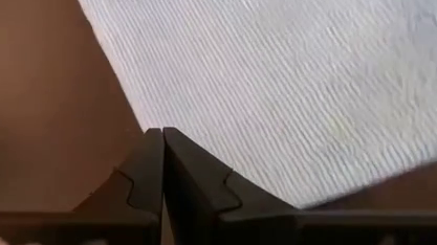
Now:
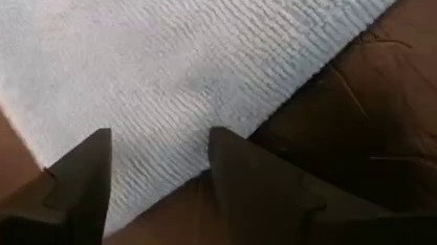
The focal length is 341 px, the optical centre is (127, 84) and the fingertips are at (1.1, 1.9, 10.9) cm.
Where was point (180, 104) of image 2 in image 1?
[304, 151]
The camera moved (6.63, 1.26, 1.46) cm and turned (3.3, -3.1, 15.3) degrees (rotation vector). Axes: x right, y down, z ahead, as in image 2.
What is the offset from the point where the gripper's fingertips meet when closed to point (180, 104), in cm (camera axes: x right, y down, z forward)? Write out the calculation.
Same point in image 1: (304, 151)
Lens distortion: small
Without the rotation = (304, 151) rotated by (-3.3, 3.1, -15.3) degrees = (344, 120)
Shift in x = 344 - 180 = 164 px
Pixels from centre = 344 - 127 = 217 px
Depth = (focal length * move right - pixels from centre * move ahead) / shift = (341 * 6.63 - 217 * 1.46) / 164 = (2260.83 - 316.82) / 164 = 1944.01 / 164 = 11.9 cm
Right of the camera = (x - centre x) * depth / focal length = (180 - 127) * 11.9 / 341 = 1.8 cm
Down from the camera = (y - centre y) * depth / focal length = (104 - 84) * 11.9 / 341 = 0.7 cm
From the fingertips = (right, down, depth) - fingertips = (1.8, 0.7, 11.9) - (1.1, 1.9, 10.9) = (0.7, -1.2, 1.0) cm
Would the fingertips close on that exact spot? maybe
